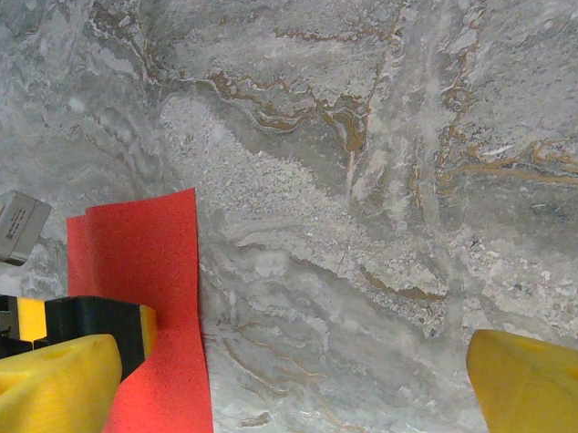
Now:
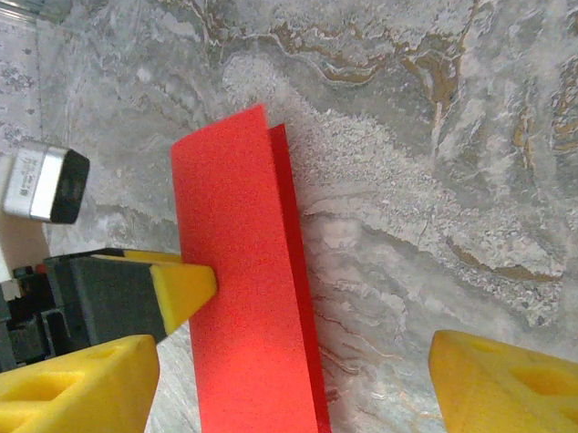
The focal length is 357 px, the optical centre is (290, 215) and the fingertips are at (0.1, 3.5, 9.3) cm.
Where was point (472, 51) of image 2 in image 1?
[376, 112]
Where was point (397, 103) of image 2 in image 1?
[319, 150]
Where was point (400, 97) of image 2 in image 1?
[321, 145]
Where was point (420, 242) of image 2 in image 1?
[339, 269]
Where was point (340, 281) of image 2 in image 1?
[270, 307]
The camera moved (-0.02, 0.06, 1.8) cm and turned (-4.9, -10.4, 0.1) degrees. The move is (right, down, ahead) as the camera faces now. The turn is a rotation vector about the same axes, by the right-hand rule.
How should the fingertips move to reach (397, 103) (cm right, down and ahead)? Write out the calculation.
Match in image 1: (319, 150)
Lens distortion: small
Corrected for the turn = (319, 150) rotated by (4.9, 10.4, -0.1) degrees = (387, 115)
Shift in y = 115 − 103 = 12 px
Pixels from centre = 115 − 215 = -100 px
Depth = (focal length × move down − pixels from centre × move ahead) / shift = (357 × 0.06 − (-100) × 1.8) / 12 = (21.42 − (-180)) / 12 = 201.42 / 12 = 16.8 cm
Right of the camera = (x − centre x) × depth / focal length = (397 − 290) × 16.8 / 357 = 5.0 cm
Down from the camera = (y − centre y) × depth / focal length = (103 − 215) × 16.8 / 357 = -5.3 cm
From the fingertips = (right, down, depth) − fingertips = (5.0, -5.3, 16.8) − (0.1, 3.5, 9.3) = (4.9, -8.8, 7.5) cm
Is that point where the fingertips would close? no
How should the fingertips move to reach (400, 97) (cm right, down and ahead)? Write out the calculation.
Match in image 1: (321, 145)
Lens distortion: small
Corrected for the turn = (321, 145) rotated by (4.9, 10.4, -0.1) degrees = (389, 110)
Shift in y = 110 − 97 = 13 px
Pixels from centre = 110 − 215 = -105 px
Depth = (focal length × move down − pixels from centre × move ahead) / shift = (357 × 0.06 − (-105) × 1.8) / 13 = (21.42 − (-189)) / 13 = 210.42 / 13 = 16.2 cm
Right of the camera = (x − centre x) × depth / focal length = (400 − 290) × 16.2 / 357 = 5.0 cm
Down from the camera = (y − centre y) × depth / focal length = (97 − 215) × 16.2 / 357 = -5.4 cm
From the fingertips = (right, down, depth) − fingertips = (5.0, -5.4, 16.2) − (0.1, 3.5, 9.3) = (4.9, -8.9, 6.9) cm
Is that point where the fingertips would close? no
